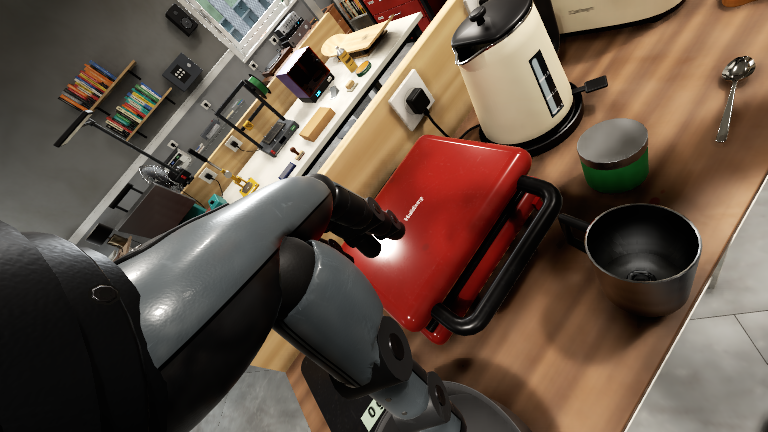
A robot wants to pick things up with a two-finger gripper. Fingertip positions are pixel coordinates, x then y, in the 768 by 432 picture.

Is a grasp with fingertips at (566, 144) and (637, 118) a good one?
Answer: No

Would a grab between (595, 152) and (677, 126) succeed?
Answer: No

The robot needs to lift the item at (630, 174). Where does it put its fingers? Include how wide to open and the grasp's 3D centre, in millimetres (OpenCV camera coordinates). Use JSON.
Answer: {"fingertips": [[573, 162], [658, 146]], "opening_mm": 90, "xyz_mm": [309, -82, 400]}

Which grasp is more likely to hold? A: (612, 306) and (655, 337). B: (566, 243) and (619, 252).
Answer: B

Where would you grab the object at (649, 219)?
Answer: [[657, 271], [707, 298]]

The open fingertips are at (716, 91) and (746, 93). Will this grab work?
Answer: Yes

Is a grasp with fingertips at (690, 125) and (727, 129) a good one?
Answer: No

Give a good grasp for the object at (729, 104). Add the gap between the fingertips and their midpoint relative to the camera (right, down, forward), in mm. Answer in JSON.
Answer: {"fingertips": [[713, 107], [747, 104]], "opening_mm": 29, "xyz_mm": [449, -143, 385]}

